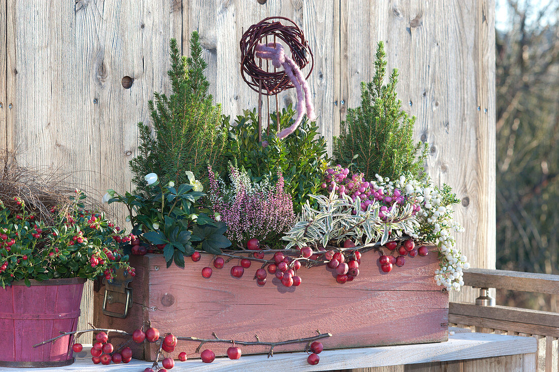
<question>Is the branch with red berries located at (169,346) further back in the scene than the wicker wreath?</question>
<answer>No</answer>
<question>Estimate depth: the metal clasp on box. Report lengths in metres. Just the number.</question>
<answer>1.53</answer>
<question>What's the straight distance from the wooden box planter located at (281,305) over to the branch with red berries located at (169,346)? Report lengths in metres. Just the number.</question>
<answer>0.22</answer>
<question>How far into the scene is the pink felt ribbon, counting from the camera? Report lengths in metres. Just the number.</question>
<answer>1.61</answer>
